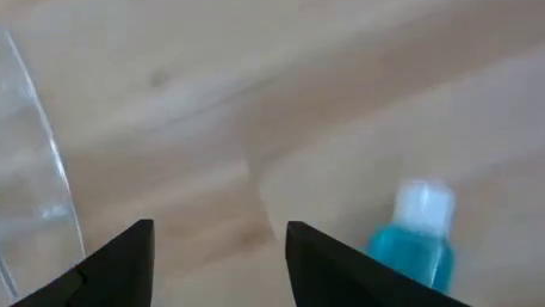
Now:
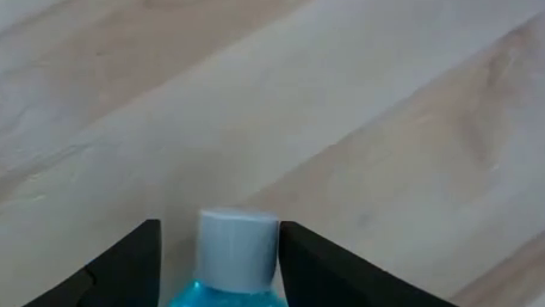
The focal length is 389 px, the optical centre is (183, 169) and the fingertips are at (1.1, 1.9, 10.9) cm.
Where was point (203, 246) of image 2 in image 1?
[400, 205]
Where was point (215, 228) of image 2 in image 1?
[411, 196]
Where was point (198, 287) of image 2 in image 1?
[392, 228]
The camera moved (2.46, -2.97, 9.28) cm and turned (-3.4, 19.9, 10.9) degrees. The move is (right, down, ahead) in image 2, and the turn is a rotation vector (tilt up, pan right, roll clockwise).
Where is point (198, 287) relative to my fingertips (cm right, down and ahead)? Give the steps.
Match in image 1: (392, 228)
Lens distortion: small
With the camera's turn undone = (392, 228) rotated by (3.4, -19.9, -10.9) degrees = (244, 175)
Shift in y = 175 − 287 = -112 px
Pixels from centre = 175 − 169 = 6 px
Depth = (focal length × move down − pixels from centre × move ahead) / shift = (389 × (-2.97) − 6 × 9.28) / (-112) = (-1155.33 − 55.68) / (-112) = -1211.01 / (-112) = 10.8 cm
Right of the camera = (x − centre x) × depth / focal length = (198 − 183) × 10.8 / 389 = 0.4 cm
Down from the camera = (y − centre y) × depth / focal length = (287 − 169) × 10.8 / 389 = 3.3 cm
Offset = (right, down, depth) − fingertips = (0.4, 3.3, 10.8) − (1.1, 1.9, 10.9) = (-0.7, 1.4, -0.1) cm
Would the fingertips close on that exact spot? maybe
